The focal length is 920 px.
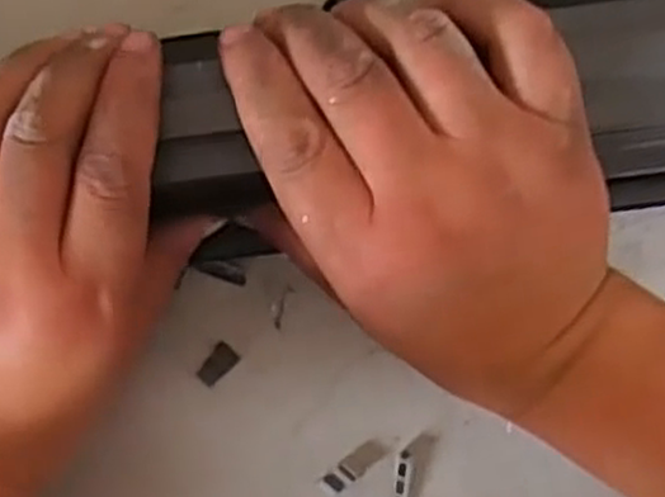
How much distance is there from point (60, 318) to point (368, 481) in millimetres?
155

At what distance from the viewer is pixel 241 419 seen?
363 mm

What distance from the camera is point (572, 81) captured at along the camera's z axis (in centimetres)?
27.5

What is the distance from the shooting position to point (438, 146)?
26.6 cm

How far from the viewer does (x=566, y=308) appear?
0.925ft

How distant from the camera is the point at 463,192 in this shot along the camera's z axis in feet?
0.87

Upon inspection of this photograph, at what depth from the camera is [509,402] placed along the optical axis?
0.30 metres

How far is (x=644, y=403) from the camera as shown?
27.6 cm

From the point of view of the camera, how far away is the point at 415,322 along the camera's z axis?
0.28 meters

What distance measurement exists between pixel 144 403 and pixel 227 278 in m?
0.06

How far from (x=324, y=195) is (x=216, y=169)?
5.0 centimetres

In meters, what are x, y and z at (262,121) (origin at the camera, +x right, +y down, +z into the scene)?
(-0.021, -0.036, 0.271)

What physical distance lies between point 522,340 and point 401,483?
10.7 cm

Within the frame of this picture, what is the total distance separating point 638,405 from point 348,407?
0.401ft

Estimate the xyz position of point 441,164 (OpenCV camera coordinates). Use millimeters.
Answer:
(29, -22, 265)

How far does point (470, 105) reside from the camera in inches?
10.55

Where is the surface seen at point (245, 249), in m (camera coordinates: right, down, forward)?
(-0.034, 0.001, 0.362)
